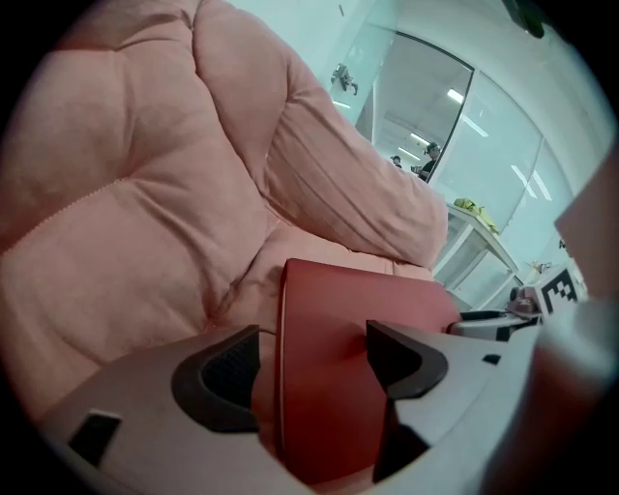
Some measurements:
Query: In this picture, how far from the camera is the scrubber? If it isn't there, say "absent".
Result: absent
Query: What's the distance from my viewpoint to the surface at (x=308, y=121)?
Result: 15.9 centimeters
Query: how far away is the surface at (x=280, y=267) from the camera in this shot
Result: 16.5 centimeters
